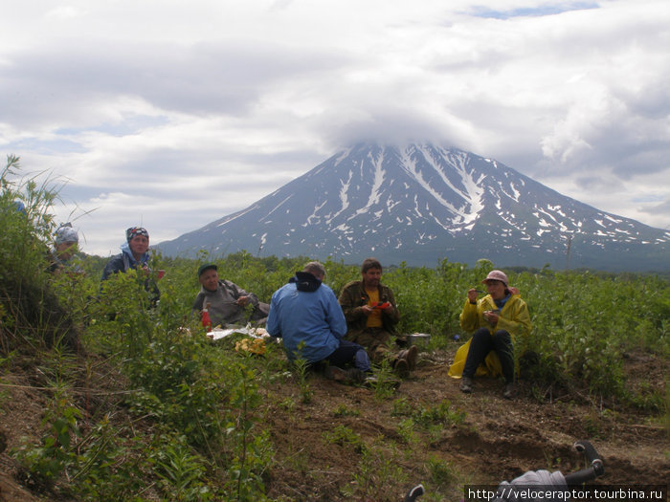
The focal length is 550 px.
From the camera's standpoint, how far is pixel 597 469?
3465mm

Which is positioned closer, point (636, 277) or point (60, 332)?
point (60, 332)

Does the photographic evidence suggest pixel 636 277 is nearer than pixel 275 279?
No

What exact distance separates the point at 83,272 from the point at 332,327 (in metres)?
2.91

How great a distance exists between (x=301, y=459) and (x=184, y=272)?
5.83m

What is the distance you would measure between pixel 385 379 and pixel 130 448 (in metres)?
2.92

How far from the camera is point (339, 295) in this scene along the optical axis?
26.3ft

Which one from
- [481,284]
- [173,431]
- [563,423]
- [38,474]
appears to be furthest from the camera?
[481,284]

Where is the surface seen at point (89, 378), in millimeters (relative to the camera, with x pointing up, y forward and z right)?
(-765, 3316, -1476)

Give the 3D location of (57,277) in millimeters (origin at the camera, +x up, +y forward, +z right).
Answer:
(-198, 4074, -2046)

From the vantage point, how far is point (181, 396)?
3199 mm

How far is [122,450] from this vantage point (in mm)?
2648

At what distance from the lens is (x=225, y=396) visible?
3.48m

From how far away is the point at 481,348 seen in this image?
6.07 m

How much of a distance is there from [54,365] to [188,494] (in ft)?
5.50

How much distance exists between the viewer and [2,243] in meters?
3.82

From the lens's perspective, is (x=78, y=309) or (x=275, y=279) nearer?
(x=78, y=309)

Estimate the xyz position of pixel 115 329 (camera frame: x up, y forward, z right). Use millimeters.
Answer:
(-552, 3883, -1546)

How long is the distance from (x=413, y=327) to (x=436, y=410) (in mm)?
3334

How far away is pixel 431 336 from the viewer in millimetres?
7934

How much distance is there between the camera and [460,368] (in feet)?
20.7

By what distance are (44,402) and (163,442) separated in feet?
3.08

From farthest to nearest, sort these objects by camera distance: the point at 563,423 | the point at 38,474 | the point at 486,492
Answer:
the point at 563,423 → the point at 486,492 → the point at 38,474
